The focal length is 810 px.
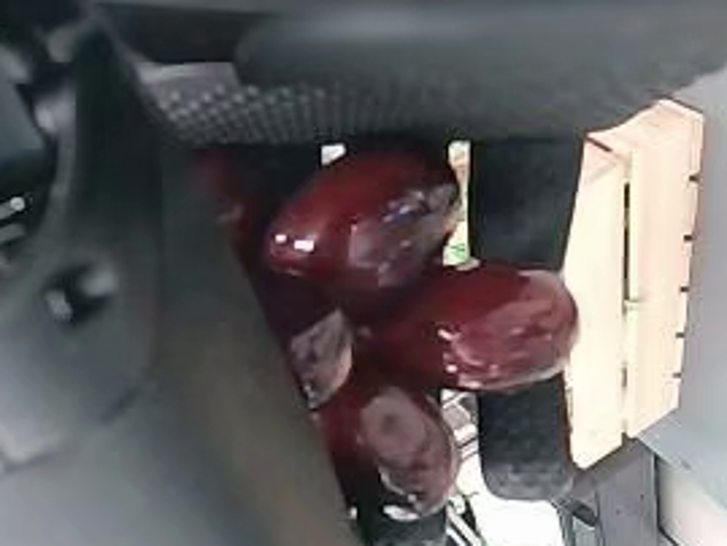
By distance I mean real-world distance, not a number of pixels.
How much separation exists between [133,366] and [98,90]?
0.02m

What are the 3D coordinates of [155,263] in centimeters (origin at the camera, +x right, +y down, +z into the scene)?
(-1.5, -0.1, 5.7)

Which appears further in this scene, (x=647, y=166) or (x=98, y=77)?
(x=647, y=166)

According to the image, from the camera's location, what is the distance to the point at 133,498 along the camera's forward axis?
58 millimetres

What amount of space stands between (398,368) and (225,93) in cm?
4.9

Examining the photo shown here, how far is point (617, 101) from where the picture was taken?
0.08m

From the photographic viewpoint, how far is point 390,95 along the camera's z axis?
7.6 cm

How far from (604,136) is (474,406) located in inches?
22.68

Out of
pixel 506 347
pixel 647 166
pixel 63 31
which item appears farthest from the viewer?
pixel 647 166

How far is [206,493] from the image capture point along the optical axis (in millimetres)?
62

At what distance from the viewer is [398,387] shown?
0.11 meters

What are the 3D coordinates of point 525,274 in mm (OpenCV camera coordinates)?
(21, 0, 112)

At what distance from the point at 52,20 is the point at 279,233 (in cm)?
4.9

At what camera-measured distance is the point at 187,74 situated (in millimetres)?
67

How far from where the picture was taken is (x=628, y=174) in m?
0.68

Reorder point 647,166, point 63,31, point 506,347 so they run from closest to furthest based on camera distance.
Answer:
point 63,31, point 506,347, point 647,166

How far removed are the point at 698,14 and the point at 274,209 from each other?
5.4 centimetres

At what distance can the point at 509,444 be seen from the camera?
140mm

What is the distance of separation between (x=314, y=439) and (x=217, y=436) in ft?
0.05

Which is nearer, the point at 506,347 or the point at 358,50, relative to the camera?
the point at 358,50

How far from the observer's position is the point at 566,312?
0.370 feet

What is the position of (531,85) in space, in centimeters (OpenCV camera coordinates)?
(1.4, -1.5, 7.3)

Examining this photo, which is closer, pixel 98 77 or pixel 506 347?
pixel 98 77
